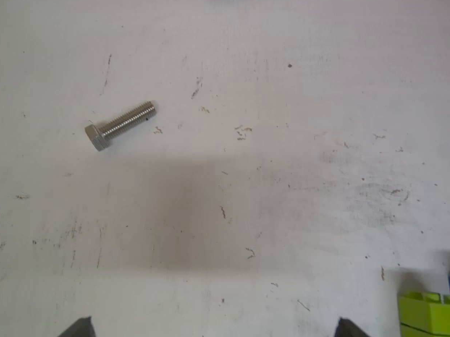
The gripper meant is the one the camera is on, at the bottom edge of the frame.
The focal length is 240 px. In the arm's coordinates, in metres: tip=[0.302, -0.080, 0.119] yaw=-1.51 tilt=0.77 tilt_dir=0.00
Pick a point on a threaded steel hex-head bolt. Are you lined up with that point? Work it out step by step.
Threaded steel hex-head bolt: pixel (119, 125)
Going straight down, the gripper lands at: (206, 301)
Offset right in the picture ≈ -0.083 m
Offset up in the picture ≈ 0.145 m
Picture right, in the arm's axes = (cos(yaw), sin(yaw)) = (cos(-1.51), sin(-1.51)) = (0.061, -0.998)
Picture up, in the arm's axes = (-sin(yaw), cos(yaw)) = (0.998, 0.061)
Move = offset right * picture right + offset up * picture up = -0.083 * (0.061, -0.998) + 0.145 * (0.998, 0.061) = (0.140, 0.092) m
Goal = tip + move = (0.302, -0.080) + (0.140, 0.092) = (0.442, 0.012) m
Length of the move = sqrt(0.140^2 + 0.092^2) = 0.168 m
Lined up (within 0.02 m)? 0.168 >= 0.02, so no
